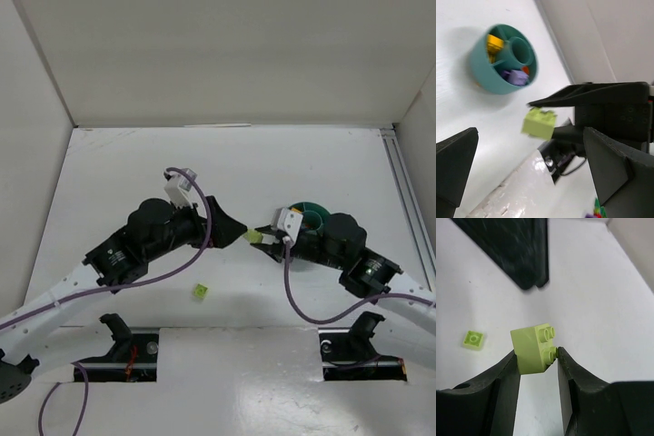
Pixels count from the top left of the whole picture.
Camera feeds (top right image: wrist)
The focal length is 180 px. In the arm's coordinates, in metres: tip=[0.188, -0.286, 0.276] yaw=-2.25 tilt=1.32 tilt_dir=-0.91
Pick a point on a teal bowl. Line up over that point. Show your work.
Teal bowl: at (487, 72)
Where the gripper would land: (437, 155)
Offset right in the image ≈ 0.047 m
Offset up in the image ≈ 0.161 m
Image right, in the arm's axes = (cos(yaw), sin(yaw)) = (cos(-2.25), sin(-2.25)) = (-0.628, -0.778)
Image up, in the arm's axes = (-sin(yaw), cos(yaw)) = (0.778, -0.628)
Move = offset right * image right + offset up * image up = 0.047 * (-0.628, -0.778) + 0.161 * (0.778, -0.628) = (0.096, -0.138) m
Goal = tip + move = (0.188, -0.286) + (0.096, -0.138) = (0.284, -0.424) m
Length of the move = sqrt(0.096^2 + (-0.138)^2) = 0.168 m
Already lined up (within 0.02 m)? 0.168 >= 0.02, so no
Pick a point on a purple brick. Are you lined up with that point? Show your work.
Purple brick: at (514, 77)
Where the gripper would land: (437, 155)
Offset right in the image ≈ 0.098 m
Offset up in the image ≈ 0.162 m
Image right, in the arm's axes = (cos(yaw), sin(yaw)) = (cos(-2.25), sin(-2.25)) = (-0.628, -0.778)
Image up, in the arm's axes = (-sin(yaw), cos(yaw)) = (0.778, -0.628)
Move = offset right * image right + offset up * image up = 0.098 * (-0.628, -0.778) + 0.162 * (0.778, -0.628) = (0.064, -0.178) m
Goal = tip + move = (0.188, -0.286) + (0.064, -0.178) = (0.252, -0.464) m
Length of the move = sqrt(0.064^2 + (-0.178)^2) = 0.189 m
Lined up (within 0.02 m)? 0.189 >= 0.02, so no
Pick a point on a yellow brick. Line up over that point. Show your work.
Yellow brick: at (495, 42)
Where the gripper would land: (437, 155)
Offset right in the image ≈ 0.048 m
Offset up in the image ≈ 0.227 m
Image right, in the arm's axes = (cos(yaw), sin(yaw)) = (cos(-2.25), sin(-2.25)) = (-0.628, -0.778)
Image up, in the arm's axes = (-sin(yaw), cos(yaw)) = (0.778, -0.628)
Move = offset right * image right + offset up * image up = 0.048 * (-0.628, -0.778) + 0.227 * (0.778, -0.628) = (0.146, -0.180) m
Goal = tip + move = (0.188, -0.286) + (0.146, -0.180) = (0.334, -0.466) m
Length of the move = sqrt(0.146^2 + (-0.180)^2) = 0.232 m
Already lined up (within 0.02 m)? 0.232 >= 0.02, so no
